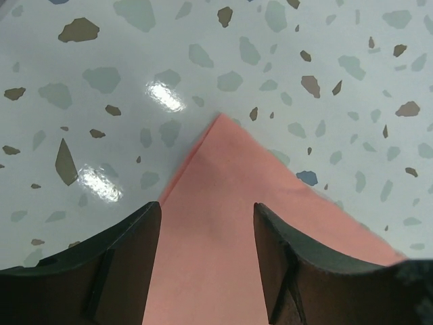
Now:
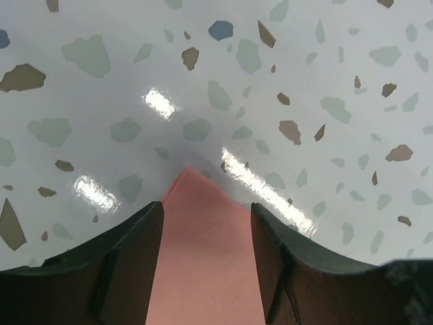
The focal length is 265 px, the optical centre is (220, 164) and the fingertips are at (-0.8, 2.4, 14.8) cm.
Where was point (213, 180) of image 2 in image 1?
[243, 127]
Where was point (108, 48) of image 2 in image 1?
[154, 5]
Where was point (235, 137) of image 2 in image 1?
[263, 89]
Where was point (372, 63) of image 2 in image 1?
[385, 25]
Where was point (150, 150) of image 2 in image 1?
[188, 98]
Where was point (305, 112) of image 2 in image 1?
[324, 69]
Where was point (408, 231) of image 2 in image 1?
[414, 182]
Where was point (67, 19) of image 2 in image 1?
out of view
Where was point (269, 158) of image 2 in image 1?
[292, 109]
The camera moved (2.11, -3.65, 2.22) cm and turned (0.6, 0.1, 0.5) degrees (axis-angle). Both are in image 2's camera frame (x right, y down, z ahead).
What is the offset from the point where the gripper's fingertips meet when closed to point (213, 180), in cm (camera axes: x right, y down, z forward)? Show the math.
Match in image 1: (243, 127)
Lens distortion: small
With the camera's turn undone = (243, 127) rotated by (-0.6, -0.1, -0.5) degrees = (242, 130)
Shift in y = 130 - 180 = -50 px
Pixels from centre = 130 - 164 = -34 px
Depth = (focal length * move down - pixels from centre * move ahead) / shift = (265 * (-3.65) - (-34) * 2.22) / (-50) = (-967.25 - (-75.48)) / (-50) = -891.77 / (-50) = 17.8 cm
Right of the camera = (x - centre x) * depth / focal length = (213 - 220) * 17.8 / 265 = -0.5 cm
Down from the camera = (y - centre y) * depth / focal length = (180 - 164) * 17.8 / 265 = 1.1 cm
Offset = (right, down, depth) - fingertips = (-0.5, 1.1, 17.8) - (-0.8, 2.4, 14.8) = (0.3, -1.3, 3.0) cm
Would closing now pinch that exact spot? no
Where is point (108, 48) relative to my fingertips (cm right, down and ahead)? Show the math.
Match in image 1: (154, 5)
Lens distortion: small
With the camera's turn undone = (154, 5) rotated by (-0.6, -0.1, -0.5) degrees = (153, 9)
Shift in x = 153 - 108 = 45 px
Pixels from centre = 153 - 220 = -67 px
Depth = (focal length * move right - pixels from centre * move ahead) / shift = (265 * 2.11 - (-67) * 2.22) / 45 = (559.15 - (-148.74)) / 45 = 707.89 / 45 = 15.7 cm
Right of the camera = (x - centre x) * depth / focal length = (108 - 220) * 15.7 / 265 = -6.6 cm
Down from the camera = (y - centre y) * depth / focal length = (48 - 164) * 15.7 / 265 = -6.9 cm
Offset = (right, down, depth) - fingertips = (-6.6, -6.9, 15.7) - (-0.8, 2.4, 14.8) = (-5.8, -9.3, 0.9) cm
Would closing now pinch that exact spot? no
